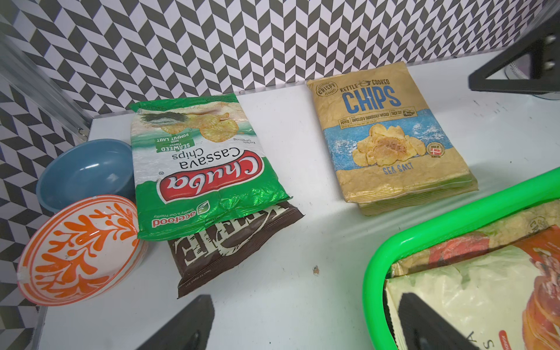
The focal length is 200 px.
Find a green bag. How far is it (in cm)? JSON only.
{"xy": [207, 179], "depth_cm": 28.7}
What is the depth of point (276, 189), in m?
0.288
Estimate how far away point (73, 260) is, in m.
0.255
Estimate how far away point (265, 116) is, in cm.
42.4
